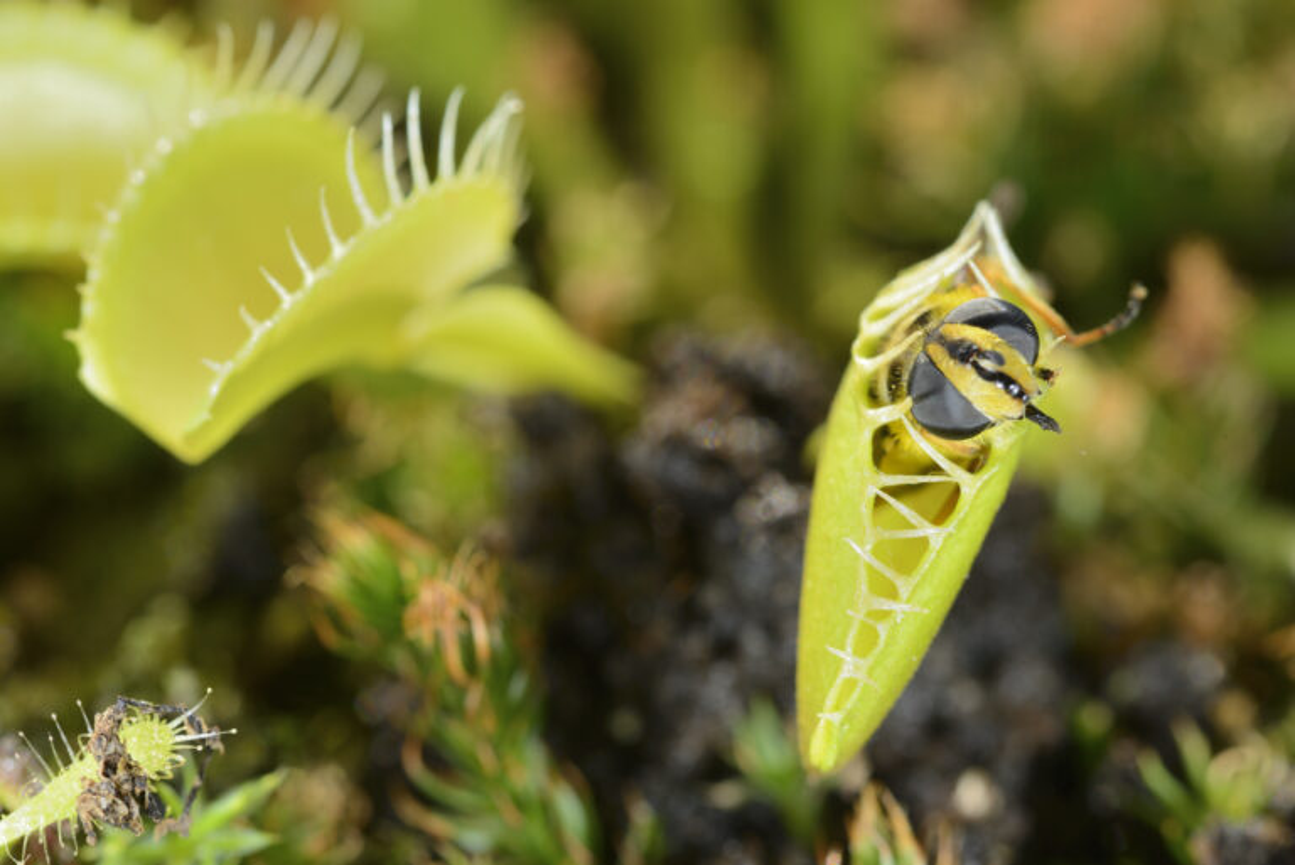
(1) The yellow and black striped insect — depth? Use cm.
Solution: 4.9 cm
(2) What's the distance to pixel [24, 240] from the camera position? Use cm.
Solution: 6.8 cm
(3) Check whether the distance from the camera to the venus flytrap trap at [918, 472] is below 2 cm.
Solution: No
